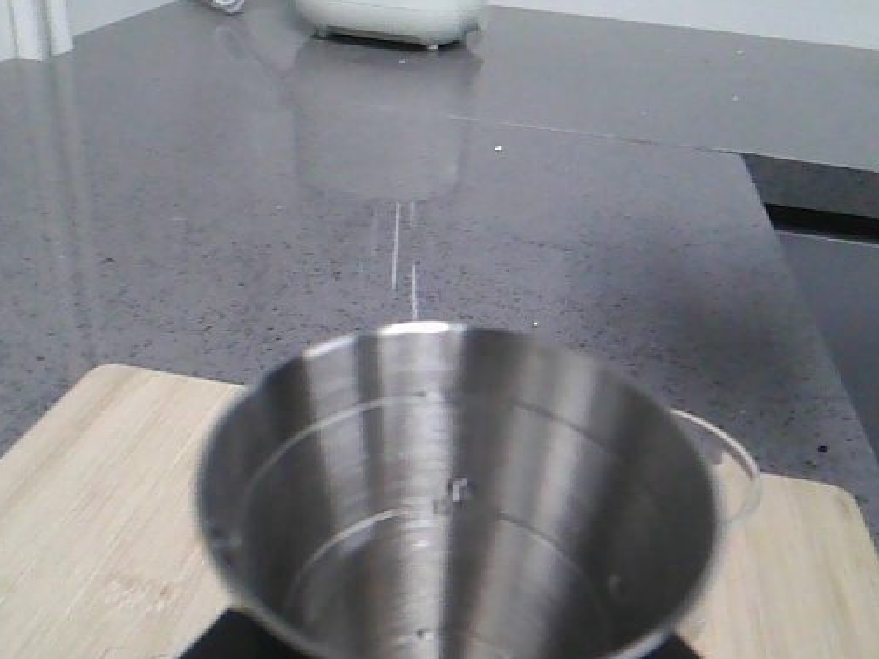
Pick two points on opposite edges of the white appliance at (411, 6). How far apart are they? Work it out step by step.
True size ~ 20.2 cm
Edge pixels: (297, 6), (483, 6)
Size in the image = 483 - 297 = 186 px
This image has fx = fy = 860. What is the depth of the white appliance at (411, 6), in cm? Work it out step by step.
Distance = focal length * true size / size in the image = 860 * 20.2 / 186 = 93.4 cm
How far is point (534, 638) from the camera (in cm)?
11.4
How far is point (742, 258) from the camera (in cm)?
51.4
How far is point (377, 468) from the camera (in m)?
0.10
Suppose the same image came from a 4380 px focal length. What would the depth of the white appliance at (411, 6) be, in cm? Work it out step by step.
Distance = focal length * true size / size in the image = 4380 * 20.2 / 186 = 475.7 cm
